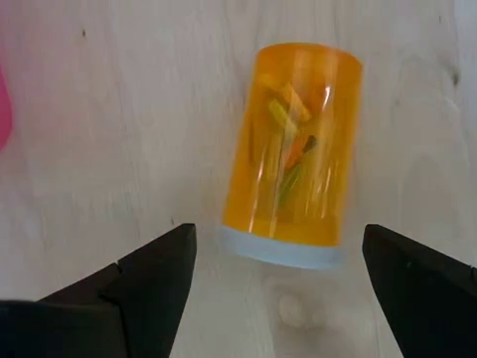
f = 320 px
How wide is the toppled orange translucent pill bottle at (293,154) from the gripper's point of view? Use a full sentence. The physical width of the toppled orange translucent pill bottle at (293,154) comes out to 4.2 cm.
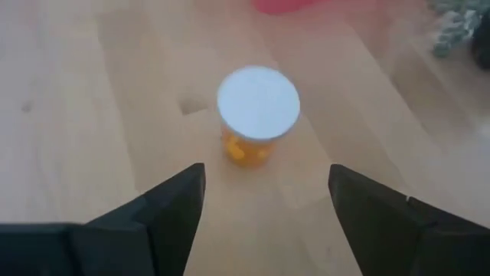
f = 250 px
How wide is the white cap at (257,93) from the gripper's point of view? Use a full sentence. The physical width of the white cap at (257,93) comes out to 4.5 cm.
